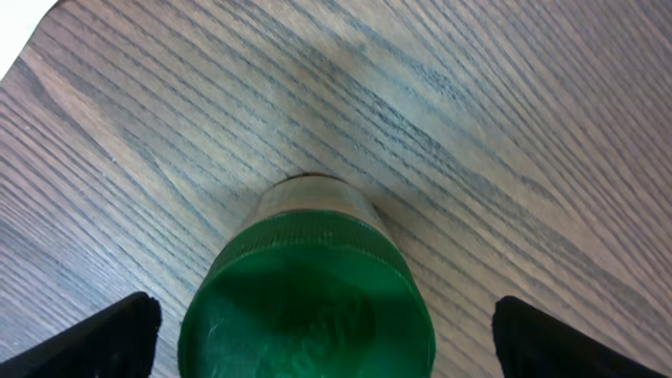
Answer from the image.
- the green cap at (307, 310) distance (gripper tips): 1.5 centimetres
